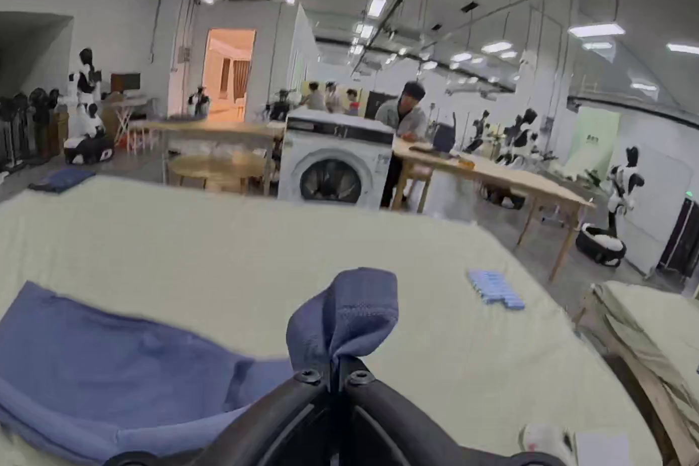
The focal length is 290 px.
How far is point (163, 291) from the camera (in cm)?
50.8
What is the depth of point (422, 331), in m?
0.53
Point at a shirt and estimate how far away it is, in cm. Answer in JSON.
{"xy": [415, 120], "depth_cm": 232.9}
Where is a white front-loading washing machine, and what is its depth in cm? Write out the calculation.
Location: (335, 158)
Opposite edges: (282, 152), (387, 167)
Apparent size = √((387 − 282)² + (167 − 152)²) = 106 px
Physical size ≈ 57.3 cm
Depth = focal length × physical size / apparent size = 290 × 57.3 / 106 = 156.8 cm
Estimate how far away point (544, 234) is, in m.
3.07
